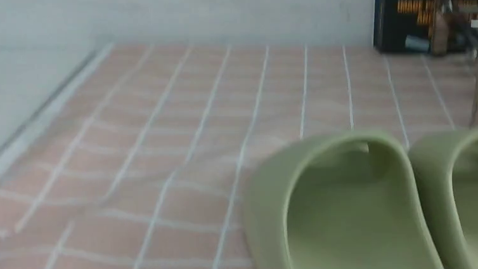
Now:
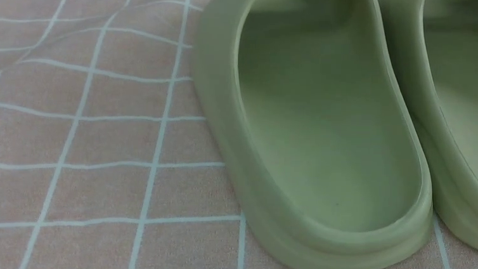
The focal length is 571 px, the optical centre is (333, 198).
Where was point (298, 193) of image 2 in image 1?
out of view
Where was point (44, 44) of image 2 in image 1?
[112, 195]
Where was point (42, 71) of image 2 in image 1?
[110, 220]
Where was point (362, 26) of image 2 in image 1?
[395, 181]
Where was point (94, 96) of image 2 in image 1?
[154, 242]
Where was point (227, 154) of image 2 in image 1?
out of view
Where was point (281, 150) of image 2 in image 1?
out of view
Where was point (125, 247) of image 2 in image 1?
out of view
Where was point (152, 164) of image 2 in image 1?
out of view
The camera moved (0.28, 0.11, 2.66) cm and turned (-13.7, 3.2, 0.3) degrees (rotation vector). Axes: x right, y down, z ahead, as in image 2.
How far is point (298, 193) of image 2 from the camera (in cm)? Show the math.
Match in image 1: out of view, so can't triangulate
Depth by eye ≈ 28.2 cm
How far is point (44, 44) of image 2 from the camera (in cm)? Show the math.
Match in image 1: (112, 195)
Lens distortion: small
Without the rotation = (112, 195) rotated by (13.7, -3.2, -0.3) degrees = (66, 55)
Parallax in x = 66 − 44 = 22 px
Pixels from centre = 66 − 333 = -267 px
Depth = (focal length × move right − pixels from centre × move ahead) ÷ parallax = (571 × 0.28 − (-267) × 2.66) ÷ 22 = (159.88 − (-710.22)) ÷ 22 = 870.1 ÷ 22 = 39.6 cm
